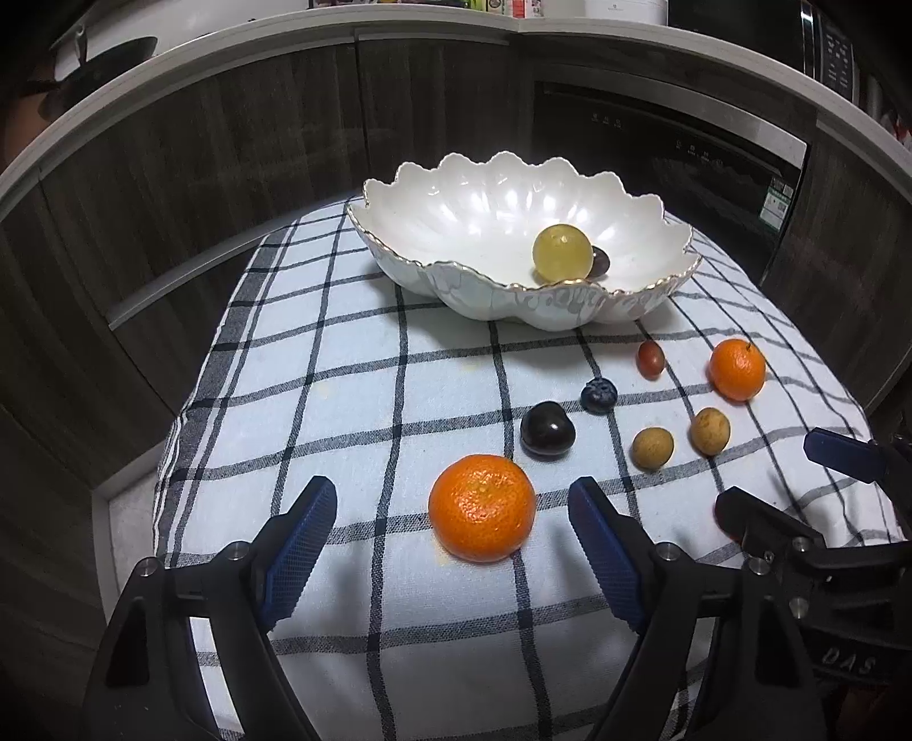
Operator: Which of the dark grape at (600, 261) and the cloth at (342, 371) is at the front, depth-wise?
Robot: cloth
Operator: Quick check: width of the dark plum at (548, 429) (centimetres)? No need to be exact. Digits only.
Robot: 3
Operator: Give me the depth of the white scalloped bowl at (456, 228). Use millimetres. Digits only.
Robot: 324
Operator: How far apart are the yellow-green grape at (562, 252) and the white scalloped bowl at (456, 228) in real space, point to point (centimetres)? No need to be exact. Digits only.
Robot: 13
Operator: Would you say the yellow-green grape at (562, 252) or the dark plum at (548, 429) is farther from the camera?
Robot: yellow-green grape
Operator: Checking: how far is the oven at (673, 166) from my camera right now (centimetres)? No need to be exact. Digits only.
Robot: 44
